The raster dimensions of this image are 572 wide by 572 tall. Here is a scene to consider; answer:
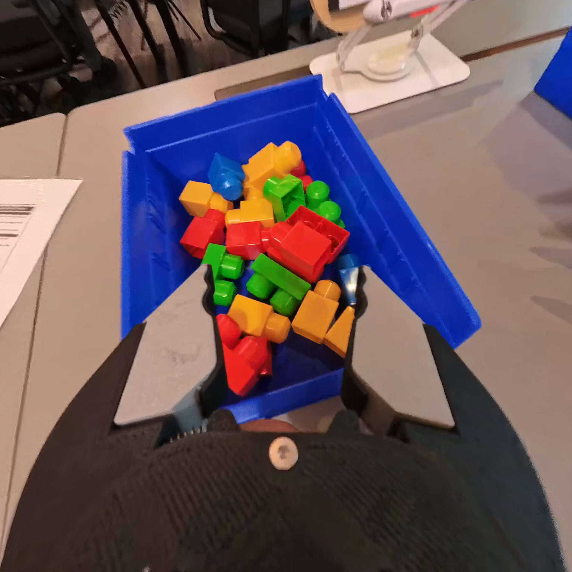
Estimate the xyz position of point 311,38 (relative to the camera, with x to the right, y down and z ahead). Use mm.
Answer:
(198, -1898, 1843)

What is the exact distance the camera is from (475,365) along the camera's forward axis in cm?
22.3

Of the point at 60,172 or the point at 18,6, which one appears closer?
the point at 60,172

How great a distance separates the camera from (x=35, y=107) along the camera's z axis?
1727 millimetres

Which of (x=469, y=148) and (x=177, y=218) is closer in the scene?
(x=177, y=218)

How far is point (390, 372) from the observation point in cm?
7.1

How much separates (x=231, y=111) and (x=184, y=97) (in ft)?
0.872

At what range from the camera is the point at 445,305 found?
0.159 metres

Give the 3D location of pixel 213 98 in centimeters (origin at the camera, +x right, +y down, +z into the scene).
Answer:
(-12.8, -33.0, 42.3)

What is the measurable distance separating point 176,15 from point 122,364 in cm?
345.2

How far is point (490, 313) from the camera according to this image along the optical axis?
0.240 m

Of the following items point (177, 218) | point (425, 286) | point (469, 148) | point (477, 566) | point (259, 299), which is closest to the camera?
point (477, 566)

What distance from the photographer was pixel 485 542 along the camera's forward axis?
39 mm

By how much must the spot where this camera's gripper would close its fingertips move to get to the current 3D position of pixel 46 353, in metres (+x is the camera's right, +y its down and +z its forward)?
(-0.264, 0.089, 0.113)

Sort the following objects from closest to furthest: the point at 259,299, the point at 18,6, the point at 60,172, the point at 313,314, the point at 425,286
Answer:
the point at 425,286, the point at 313,314, the point at 259,299, the point at 60,172, the point at 18,6

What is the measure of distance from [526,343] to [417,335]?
0.766 feet

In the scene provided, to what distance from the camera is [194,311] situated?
94 millimetres

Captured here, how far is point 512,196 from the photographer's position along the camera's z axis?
0.289 meters

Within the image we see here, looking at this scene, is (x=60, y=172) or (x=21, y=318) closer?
(x=21, y=318)

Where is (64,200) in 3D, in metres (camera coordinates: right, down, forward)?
(-0.328, -0.126, 0.356)

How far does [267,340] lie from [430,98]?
0.441 metres

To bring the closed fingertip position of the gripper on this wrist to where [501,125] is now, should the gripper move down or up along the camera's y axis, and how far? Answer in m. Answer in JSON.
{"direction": "up", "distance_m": 0.210}

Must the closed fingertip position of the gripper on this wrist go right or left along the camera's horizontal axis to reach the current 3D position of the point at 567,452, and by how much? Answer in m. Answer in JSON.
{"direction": "right", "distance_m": 0.226}

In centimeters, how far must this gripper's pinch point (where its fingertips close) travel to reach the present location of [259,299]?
11.8

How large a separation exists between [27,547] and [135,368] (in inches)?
1.45

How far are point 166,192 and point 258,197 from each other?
0.350 feet

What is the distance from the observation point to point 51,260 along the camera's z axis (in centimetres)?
31.6
